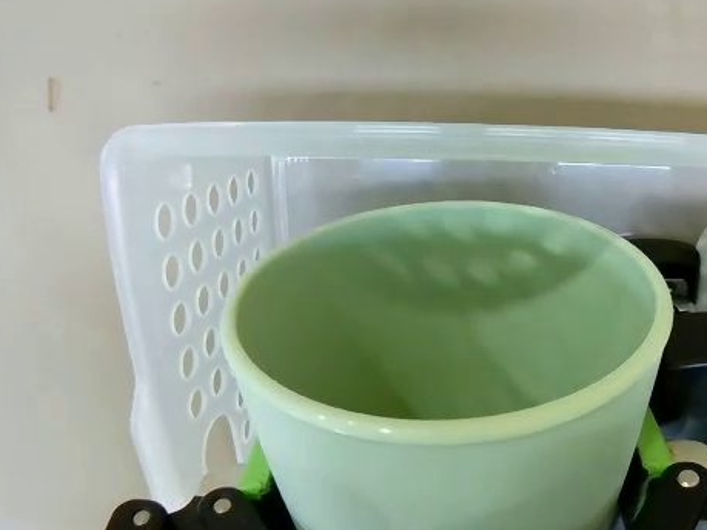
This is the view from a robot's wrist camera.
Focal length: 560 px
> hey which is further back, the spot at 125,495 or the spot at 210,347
spot at 125,495
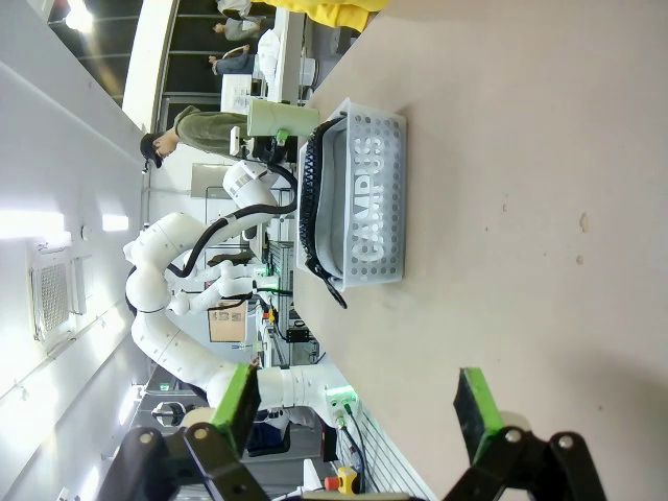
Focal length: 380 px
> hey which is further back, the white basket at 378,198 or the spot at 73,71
spot at 73,71
